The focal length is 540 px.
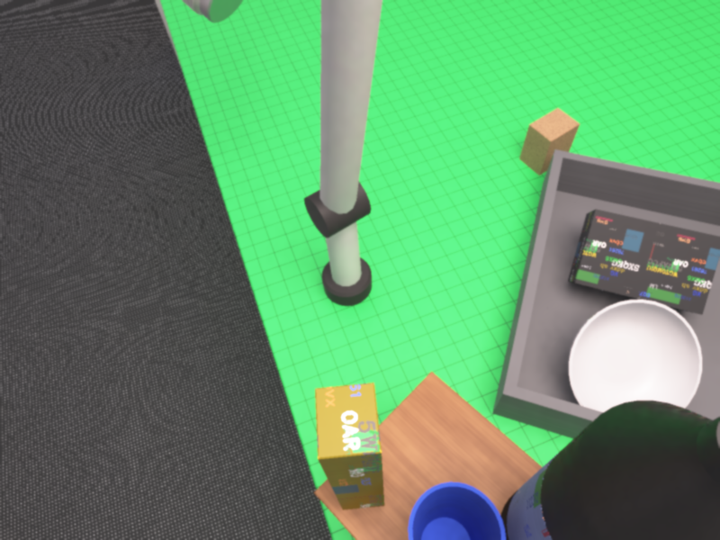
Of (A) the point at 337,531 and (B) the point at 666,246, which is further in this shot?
(B) the point at 666,246

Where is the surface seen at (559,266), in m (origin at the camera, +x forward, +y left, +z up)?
(0.783, -0.291, 0.005)

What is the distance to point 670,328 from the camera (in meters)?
0.654

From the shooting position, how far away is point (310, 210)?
62.3 cm

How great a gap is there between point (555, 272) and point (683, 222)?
223 mm

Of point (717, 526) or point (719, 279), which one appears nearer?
point (717, 526)

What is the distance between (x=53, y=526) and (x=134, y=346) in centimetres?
52.8

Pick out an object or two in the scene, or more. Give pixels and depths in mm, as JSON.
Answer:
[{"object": "bowl", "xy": [634, 356], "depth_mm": 675}, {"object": "box", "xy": [547, 139], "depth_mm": 819}]

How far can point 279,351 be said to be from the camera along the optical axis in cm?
73.6

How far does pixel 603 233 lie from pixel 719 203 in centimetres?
21.8

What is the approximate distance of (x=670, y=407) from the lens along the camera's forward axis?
0.882 ft

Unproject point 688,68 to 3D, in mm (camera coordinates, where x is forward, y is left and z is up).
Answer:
(1000, -614, 375)

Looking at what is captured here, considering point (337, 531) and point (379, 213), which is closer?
point (337, 531)

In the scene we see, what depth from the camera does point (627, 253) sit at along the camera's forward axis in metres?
0.695

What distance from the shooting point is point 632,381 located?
67.7 cm

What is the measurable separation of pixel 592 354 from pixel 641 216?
0.912ft

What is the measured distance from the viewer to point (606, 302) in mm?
748

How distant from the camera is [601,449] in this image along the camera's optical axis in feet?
0.868
